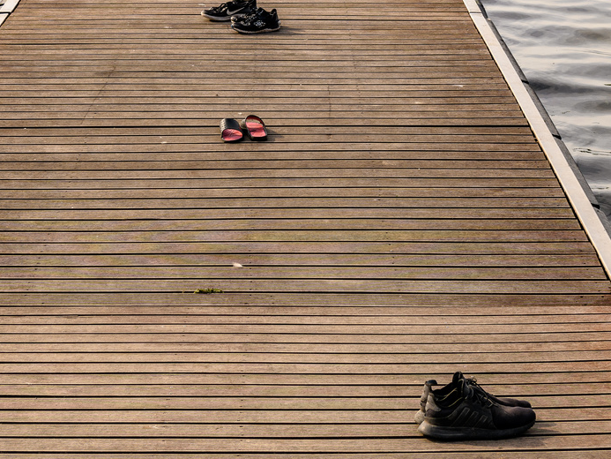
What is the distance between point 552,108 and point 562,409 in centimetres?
633

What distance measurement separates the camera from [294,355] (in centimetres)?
526

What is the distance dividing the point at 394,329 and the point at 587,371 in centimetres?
103

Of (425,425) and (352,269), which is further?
(352,269)

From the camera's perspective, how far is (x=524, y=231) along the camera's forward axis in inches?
251

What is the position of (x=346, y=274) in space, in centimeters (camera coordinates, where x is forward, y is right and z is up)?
(600, 25, -26)

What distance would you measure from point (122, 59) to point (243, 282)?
3494 mm

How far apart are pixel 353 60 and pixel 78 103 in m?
2.36

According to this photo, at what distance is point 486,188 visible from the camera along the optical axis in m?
6.79

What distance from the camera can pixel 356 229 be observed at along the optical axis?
6390 mm

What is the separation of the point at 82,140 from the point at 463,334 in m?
3.33

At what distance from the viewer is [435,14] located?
9770mm

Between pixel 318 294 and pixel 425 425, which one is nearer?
pixel 425 425

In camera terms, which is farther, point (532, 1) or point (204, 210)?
point (532, 1)

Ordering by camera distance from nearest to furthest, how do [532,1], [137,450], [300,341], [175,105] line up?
[137,450] → [300,341] → [175,105] → [532,1]

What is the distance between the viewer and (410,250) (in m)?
6.19

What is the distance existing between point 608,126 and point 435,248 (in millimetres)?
4673

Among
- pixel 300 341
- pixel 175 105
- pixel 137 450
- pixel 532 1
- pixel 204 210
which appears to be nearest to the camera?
pixel 137 450

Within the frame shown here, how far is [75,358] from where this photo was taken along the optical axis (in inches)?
205

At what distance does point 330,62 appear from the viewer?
8.69 meters

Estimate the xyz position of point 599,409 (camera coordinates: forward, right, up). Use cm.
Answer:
(480, 138, -84)

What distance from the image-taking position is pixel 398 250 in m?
6.19

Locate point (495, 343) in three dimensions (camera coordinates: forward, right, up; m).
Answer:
(5.35, 1.00, -0.59)
